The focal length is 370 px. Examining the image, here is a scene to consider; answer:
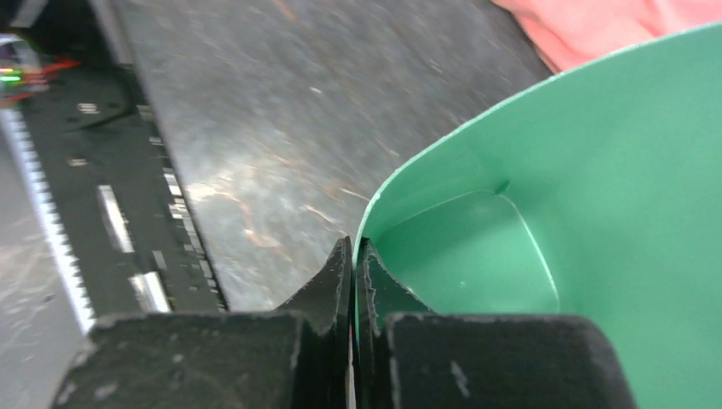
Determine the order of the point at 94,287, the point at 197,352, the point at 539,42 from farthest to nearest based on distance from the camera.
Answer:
the point at 539,42
the point at 94,287
the point at 197,352

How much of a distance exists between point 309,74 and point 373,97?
7.1 centimetres

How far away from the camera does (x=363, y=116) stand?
0.384 metres

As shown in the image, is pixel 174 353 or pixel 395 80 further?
pixel 395 80

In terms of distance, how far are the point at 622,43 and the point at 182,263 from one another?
0.509m

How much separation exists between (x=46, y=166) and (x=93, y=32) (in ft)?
0.459

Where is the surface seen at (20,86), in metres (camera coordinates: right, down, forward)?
(-0.330, -0.116, 0.355)

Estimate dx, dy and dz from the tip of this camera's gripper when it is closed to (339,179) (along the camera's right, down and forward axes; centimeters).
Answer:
(-1.9, -4.4, 22.7)

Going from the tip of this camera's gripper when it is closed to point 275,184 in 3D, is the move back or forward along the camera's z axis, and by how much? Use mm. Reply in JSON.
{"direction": "forward", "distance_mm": 222}

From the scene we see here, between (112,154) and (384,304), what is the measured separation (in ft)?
1.245

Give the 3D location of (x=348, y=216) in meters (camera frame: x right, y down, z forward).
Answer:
(-0.011, 0.010, 0.375)

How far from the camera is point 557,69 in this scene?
1.292ft

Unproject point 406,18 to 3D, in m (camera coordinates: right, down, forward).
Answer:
(0.051, -0.202, 0.395)

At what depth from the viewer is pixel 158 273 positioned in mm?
355

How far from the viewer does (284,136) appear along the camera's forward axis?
376 millimetres

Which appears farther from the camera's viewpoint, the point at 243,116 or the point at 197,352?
the point at 243,116

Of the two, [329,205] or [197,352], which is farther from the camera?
[329,205]

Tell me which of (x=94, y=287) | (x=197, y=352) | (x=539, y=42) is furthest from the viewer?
(x=539, y=42)

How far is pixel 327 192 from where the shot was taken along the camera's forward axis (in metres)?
0.375

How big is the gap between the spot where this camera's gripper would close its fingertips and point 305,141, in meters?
0.248

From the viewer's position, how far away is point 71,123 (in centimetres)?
35.7

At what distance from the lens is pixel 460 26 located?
0.399 metres

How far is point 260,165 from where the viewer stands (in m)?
0.372

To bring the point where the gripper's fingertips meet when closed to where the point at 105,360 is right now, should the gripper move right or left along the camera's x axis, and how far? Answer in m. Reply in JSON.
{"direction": "left", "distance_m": 0.020}

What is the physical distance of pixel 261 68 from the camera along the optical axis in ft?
1.247

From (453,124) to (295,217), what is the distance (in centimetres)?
19.2

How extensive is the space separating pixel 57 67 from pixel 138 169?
126 mm
